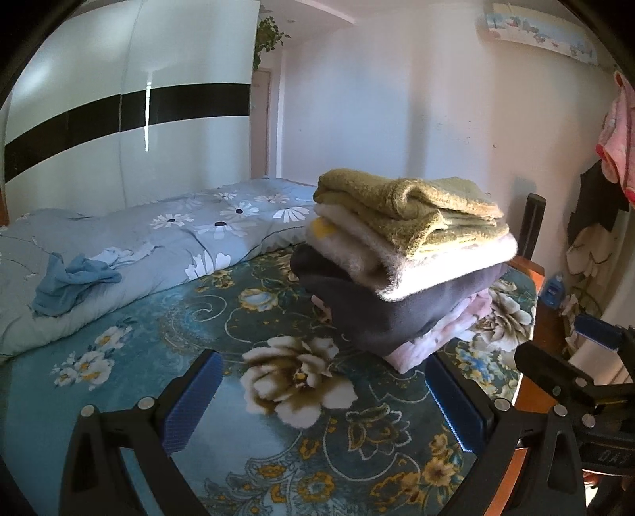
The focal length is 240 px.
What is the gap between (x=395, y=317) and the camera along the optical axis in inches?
9.44

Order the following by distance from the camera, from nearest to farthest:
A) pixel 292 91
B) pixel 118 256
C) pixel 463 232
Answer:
1. pixel 463 232
2. pixel 118 256
3. pixel 292 91

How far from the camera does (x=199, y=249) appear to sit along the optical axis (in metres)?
0.563

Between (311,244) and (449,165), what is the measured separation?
186.5 cm

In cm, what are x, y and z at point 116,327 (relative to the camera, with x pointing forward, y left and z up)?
(36.0, 41.7, -9.8)

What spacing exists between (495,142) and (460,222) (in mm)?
1768

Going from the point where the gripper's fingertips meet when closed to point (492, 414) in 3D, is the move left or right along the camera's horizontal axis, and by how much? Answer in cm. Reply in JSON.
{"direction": "right", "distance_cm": 5.8}

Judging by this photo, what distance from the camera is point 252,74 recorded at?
4.524ft

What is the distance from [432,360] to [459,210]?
209 mm

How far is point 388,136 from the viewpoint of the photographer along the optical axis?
1927 mm

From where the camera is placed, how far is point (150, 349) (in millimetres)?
331

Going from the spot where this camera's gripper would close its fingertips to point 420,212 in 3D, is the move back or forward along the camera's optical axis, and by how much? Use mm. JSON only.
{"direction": "forward", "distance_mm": 78}

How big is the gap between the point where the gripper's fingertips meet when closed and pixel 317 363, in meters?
0.223

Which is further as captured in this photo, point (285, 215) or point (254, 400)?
point (285, 215)

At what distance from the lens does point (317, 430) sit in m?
0.245

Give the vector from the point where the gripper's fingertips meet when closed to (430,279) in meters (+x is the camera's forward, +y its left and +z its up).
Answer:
(0.110, -0.116, 0.034)

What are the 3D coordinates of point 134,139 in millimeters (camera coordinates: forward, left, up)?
(1080, 1262, 946)

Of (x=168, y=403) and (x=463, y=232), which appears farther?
(x=463, y=232)

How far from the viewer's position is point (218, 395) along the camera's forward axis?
0.277m

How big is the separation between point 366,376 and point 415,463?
142mm

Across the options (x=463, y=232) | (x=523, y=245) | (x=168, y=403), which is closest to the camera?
(x=168, y=403)

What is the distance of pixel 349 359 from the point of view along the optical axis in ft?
1.130

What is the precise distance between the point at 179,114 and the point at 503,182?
2.387 m

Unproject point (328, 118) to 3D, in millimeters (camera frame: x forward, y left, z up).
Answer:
(2369, -78, 1856)

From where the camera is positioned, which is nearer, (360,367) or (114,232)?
(360,367)

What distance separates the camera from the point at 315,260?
1.048ft

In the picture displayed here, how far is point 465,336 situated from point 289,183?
50.21 inches
